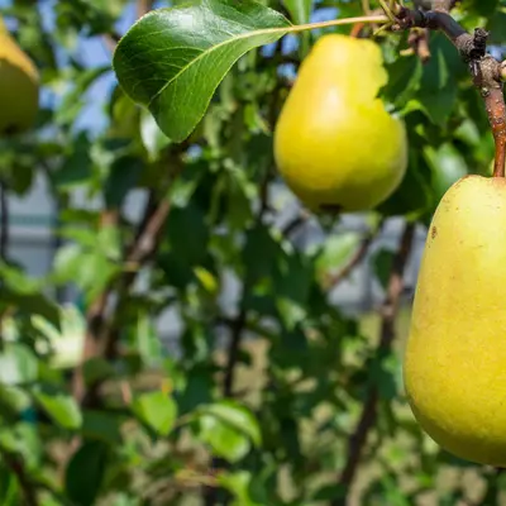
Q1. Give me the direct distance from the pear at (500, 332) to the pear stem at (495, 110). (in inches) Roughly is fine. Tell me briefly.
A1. Around 3 inches, point to point.

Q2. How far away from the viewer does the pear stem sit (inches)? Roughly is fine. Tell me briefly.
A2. It's roughly 20 inches from the lens.

